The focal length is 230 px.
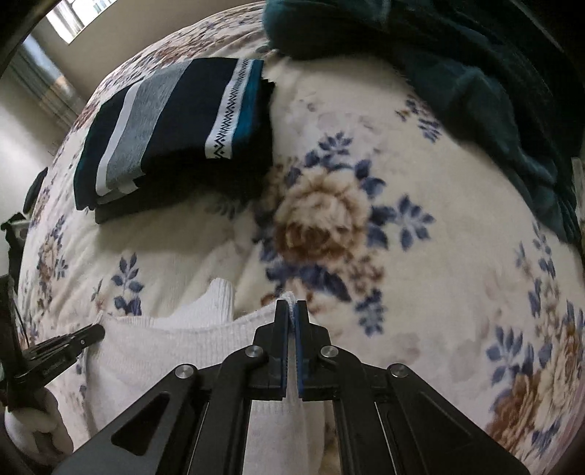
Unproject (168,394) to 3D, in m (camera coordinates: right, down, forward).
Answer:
(-0.040, 0.047, 0.053)

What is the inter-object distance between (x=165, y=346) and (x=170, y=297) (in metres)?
0.055

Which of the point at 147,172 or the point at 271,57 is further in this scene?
the point at 271,57

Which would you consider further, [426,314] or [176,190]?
[176,190]

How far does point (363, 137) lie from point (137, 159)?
0.788 feet

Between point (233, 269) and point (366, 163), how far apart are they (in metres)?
0.171

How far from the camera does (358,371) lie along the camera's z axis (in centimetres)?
6.6

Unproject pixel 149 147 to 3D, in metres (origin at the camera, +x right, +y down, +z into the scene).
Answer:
(-0.138, -0.097, 0.169)

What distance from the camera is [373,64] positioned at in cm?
25.4

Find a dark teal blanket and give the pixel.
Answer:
(475, 80)

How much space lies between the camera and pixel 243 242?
0.215m

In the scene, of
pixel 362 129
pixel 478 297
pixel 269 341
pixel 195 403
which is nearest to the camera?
pixel 195 403

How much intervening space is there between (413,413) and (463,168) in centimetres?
26.1

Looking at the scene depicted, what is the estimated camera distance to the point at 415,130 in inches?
8.41

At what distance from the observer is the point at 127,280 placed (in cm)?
21.9

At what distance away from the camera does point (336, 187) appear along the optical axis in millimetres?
214

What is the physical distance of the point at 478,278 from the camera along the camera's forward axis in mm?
165

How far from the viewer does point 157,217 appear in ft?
0.787
